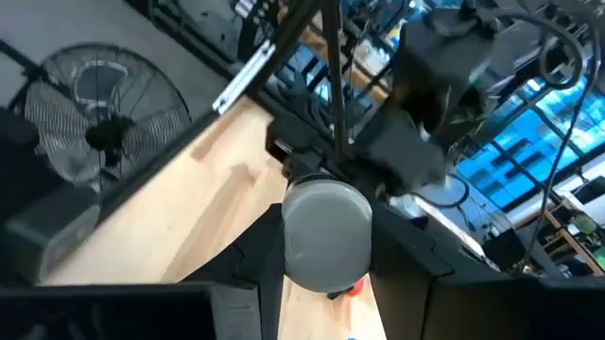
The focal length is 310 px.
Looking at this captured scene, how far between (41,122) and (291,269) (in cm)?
122.4

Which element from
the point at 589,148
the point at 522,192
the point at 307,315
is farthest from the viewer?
the point at 522,192

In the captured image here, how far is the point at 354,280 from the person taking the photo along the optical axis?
0.314 ft

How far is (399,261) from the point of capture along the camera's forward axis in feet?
0.26

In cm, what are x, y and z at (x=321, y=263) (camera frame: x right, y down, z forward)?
(0.6, 2.9, 9.3)

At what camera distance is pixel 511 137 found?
4381mm

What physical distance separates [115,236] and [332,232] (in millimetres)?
232

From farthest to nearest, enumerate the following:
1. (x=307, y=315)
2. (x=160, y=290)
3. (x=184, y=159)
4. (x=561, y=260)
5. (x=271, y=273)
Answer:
1. (x=561, y=260)
2. (x=184, y=159)
3. (x=307, y=315)
4. (x=271, y=273)
5. (x=160, y=290)

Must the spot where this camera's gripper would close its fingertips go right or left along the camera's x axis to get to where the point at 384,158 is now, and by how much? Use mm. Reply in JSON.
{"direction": "right", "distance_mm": 56}

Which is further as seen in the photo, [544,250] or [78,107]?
[544,250]

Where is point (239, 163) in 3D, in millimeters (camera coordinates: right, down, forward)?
(-85, -5, 428)

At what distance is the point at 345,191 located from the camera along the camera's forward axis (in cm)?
9.3

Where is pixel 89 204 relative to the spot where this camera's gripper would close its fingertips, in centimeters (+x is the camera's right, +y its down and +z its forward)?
(-15.0, 0.6, 9.1)

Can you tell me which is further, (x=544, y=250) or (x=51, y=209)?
(x=544, y=250)

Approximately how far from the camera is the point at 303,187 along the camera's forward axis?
96 millimetres

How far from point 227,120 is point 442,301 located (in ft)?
1.50

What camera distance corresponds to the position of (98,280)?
0.22m

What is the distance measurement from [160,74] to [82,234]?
0.86 metres

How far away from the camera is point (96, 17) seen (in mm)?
1973

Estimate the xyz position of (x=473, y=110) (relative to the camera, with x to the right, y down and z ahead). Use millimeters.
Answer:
(157, -52, 279)

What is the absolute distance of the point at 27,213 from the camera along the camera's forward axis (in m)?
0.17

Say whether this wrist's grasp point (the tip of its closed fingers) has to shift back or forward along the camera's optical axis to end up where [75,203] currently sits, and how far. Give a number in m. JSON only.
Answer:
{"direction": "forward", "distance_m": 0.085}

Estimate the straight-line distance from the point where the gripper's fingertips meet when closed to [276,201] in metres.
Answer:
0.32

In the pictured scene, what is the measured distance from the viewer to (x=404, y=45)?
22.0 cm

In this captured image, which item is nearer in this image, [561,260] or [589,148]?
[561,260]

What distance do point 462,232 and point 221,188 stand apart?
71.9cm

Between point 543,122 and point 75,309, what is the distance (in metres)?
5.33
